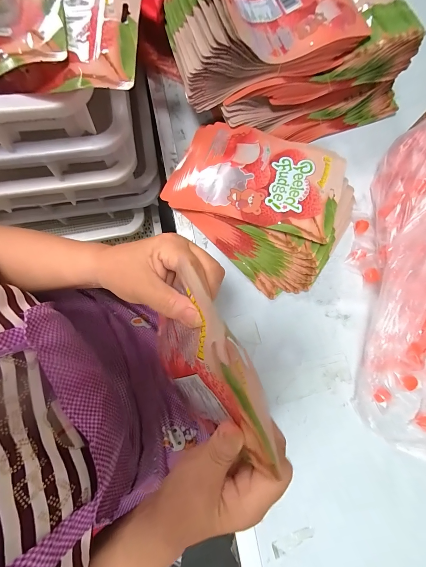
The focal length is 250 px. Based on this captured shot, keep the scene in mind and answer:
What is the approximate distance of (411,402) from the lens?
361 millimetres

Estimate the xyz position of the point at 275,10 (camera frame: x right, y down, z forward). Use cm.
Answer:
(9.4, -40.9, 38.1)

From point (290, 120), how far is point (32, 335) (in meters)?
0.467

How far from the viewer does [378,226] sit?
0.385 metres

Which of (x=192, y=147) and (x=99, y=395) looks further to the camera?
(x=192, y=147)

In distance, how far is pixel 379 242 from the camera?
38.6 centimetres

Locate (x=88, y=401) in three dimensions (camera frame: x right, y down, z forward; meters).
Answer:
(-0.114, 0.108, 0.233)

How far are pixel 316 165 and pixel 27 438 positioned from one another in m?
0.453

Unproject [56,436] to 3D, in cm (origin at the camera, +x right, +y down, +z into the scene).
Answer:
(-12.9, 12.5, 20.9)

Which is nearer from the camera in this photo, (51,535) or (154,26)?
(51,535)

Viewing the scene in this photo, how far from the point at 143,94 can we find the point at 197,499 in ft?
1.963

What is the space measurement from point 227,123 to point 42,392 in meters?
0.423

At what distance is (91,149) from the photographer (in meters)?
0.324

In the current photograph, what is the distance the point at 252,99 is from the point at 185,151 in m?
0.126

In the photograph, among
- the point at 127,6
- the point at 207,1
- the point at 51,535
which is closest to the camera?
the point at 51,535

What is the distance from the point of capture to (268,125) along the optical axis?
414 mm

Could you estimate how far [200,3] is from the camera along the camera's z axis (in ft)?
1.059

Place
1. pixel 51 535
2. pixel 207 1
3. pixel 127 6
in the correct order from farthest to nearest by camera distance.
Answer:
pixel 207 1 > pixel 127 6 > pixel 51 535

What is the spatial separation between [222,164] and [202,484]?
383mm

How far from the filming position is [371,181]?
0.444 metres

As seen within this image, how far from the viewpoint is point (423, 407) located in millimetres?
361

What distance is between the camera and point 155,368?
0.408m

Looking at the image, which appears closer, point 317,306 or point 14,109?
point 14,109
